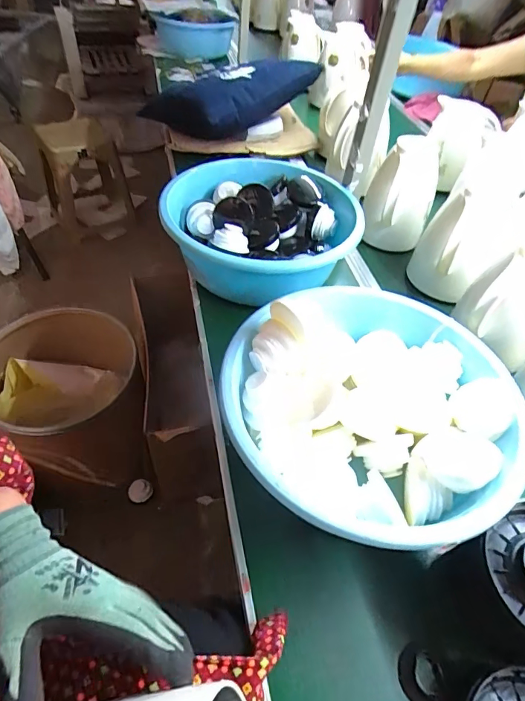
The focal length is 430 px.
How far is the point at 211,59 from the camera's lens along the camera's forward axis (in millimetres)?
1012

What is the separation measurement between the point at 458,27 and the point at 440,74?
3.501ft

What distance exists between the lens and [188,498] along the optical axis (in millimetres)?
1270

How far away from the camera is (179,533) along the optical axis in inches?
49.33

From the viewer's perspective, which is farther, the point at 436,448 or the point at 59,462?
the point at 59,462

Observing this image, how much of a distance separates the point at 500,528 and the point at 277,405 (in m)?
0.283

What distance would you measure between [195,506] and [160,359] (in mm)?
508

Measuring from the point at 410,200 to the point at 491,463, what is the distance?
1.711 ft

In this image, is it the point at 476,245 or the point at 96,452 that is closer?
the point at 476,245

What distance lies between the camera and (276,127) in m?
0.997

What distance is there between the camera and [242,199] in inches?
29.94

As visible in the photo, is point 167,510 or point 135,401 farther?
point 167,510

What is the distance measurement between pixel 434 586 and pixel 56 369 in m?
1.109

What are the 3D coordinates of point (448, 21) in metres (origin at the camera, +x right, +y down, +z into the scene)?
(0.804, -1.425, 1.843)

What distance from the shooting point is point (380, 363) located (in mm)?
614

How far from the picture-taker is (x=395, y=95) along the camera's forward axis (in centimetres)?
120.6

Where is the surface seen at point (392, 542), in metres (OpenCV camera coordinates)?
(0.126, 0.186, 0.413)

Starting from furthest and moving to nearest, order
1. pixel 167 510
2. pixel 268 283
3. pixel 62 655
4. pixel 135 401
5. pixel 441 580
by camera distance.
pixel 167 510, pixel 135 401, pixel 268 283, pixel 441 580, pixel 62 655

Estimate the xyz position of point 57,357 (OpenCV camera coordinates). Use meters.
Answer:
(-0.620, 0.021, 1.288)

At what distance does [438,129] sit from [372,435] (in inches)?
31.54

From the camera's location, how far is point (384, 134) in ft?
2.726

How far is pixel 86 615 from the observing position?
12.08 inches

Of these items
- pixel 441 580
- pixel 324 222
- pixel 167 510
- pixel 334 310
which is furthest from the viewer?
pixel 167 510
